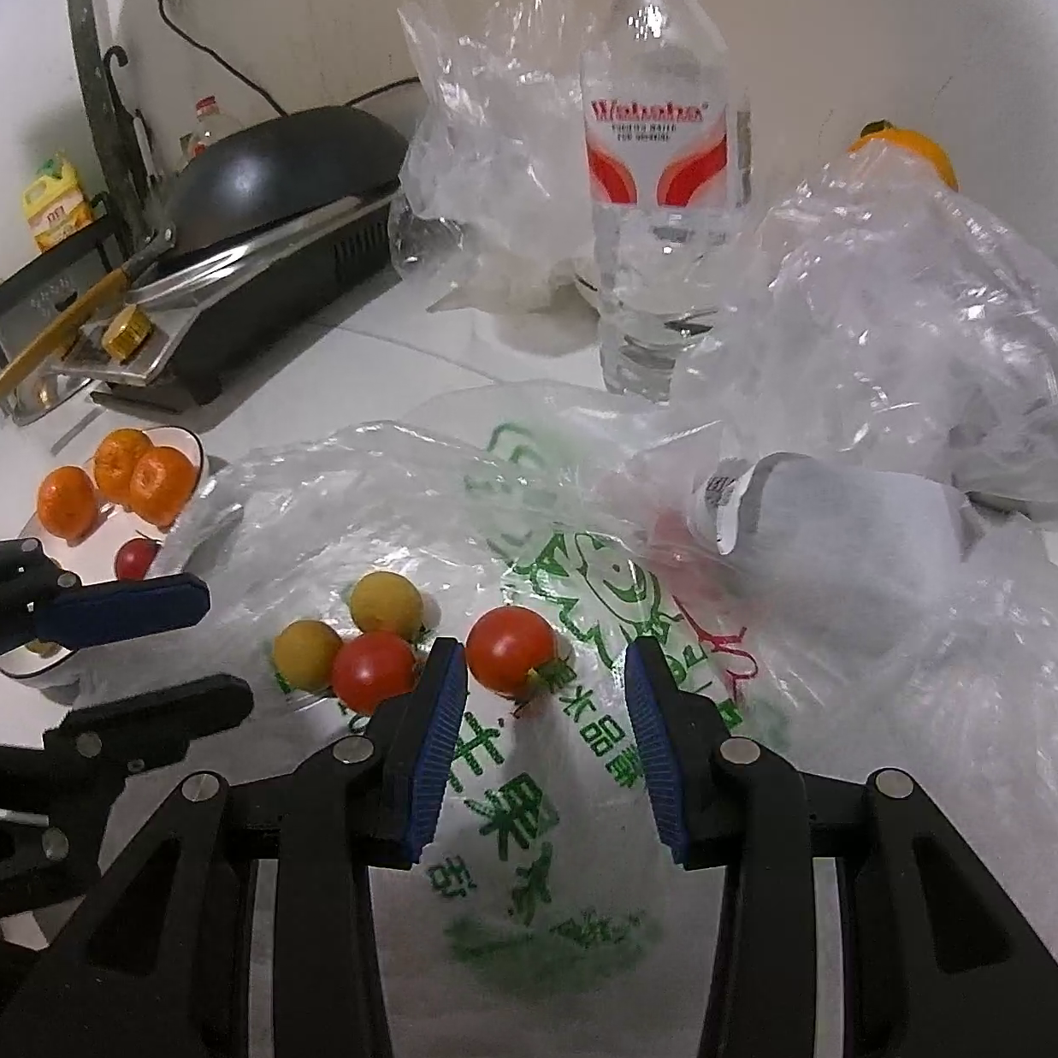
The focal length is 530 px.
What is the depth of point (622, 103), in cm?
13.9
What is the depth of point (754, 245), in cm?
13.4
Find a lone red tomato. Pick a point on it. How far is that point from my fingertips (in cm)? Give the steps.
Where the fingertips would meet: pixel (550, 655), depth ≈ 12.9 cm
Lone red tomato: pixel (512, 651), depth ≈ 15.0 cm
Forward = object depth - fingertip depth = 15.0 - 12.9 = 2.1 cm
Right of the fingertips ≈ -1.1 cm
Down from the fingertips ≈ 0.4 cm
Total distance = sqrt(forward^2 + right^2 + down^2) = sqrt(2.1^2 + (-1.1)^2 + 0.4^2) = 2.4 cm
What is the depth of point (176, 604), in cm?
13.1
